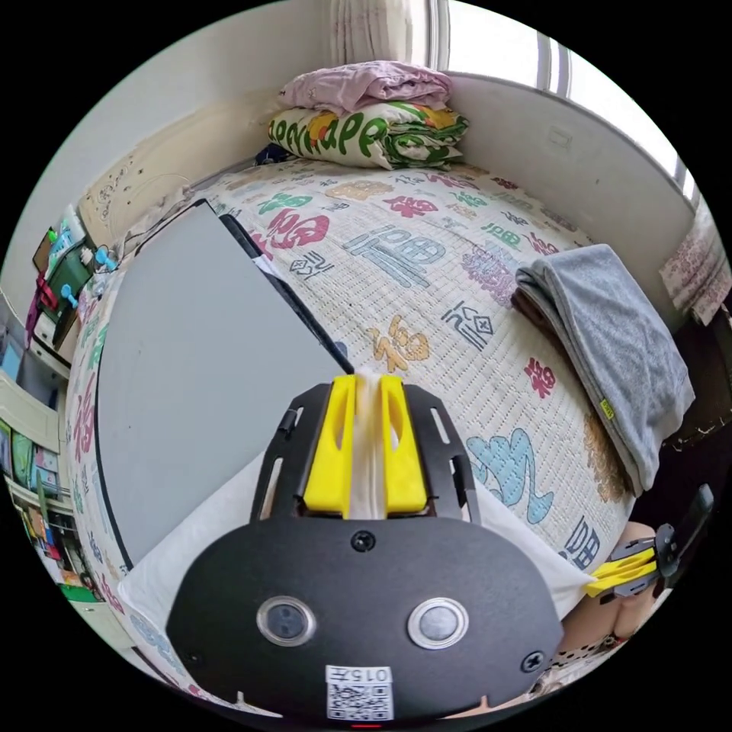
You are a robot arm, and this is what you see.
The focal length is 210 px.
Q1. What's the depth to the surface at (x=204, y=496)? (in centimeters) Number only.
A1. 23.5

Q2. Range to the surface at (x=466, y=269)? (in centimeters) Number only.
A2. 46.6

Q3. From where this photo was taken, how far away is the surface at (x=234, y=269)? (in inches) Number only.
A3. 18.3

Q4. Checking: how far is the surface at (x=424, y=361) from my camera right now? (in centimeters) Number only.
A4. 35.6

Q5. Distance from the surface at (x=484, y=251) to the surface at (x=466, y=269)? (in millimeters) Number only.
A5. 140

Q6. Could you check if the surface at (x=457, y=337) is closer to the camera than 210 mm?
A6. No.

